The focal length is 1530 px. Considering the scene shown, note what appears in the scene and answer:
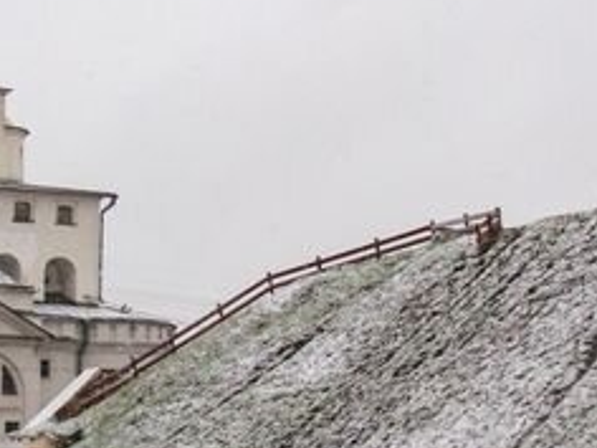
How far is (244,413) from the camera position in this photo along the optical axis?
31241 millimetres

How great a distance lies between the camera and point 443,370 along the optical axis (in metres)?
29.4

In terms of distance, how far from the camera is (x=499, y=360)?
2872 cm

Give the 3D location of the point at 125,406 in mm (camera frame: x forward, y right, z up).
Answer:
(34890, -3973, -4186)

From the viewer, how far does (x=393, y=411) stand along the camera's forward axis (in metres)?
28.5

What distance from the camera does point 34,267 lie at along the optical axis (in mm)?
70261

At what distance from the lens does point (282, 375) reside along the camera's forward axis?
32559 millimetres

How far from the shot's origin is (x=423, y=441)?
2646 centimetres

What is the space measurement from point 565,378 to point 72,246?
157ft

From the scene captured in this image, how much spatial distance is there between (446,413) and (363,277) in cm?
974

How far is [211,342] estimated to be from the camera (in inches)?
1457

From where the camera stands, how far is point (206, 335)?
38052 mm

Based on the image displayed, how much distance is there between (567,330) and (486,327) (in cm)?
223

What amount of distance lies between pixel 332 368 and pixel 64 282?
140 ft

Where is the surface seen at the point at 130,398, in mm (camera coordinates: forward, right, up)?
(35375, -3908, -4065)

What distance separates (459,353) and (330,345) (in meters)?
4.09

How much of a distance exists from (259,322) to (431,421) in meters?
10.2

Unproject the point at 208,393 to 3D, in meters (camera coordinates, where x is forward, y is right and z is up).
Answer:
(33.29, -1.95, -3.70)
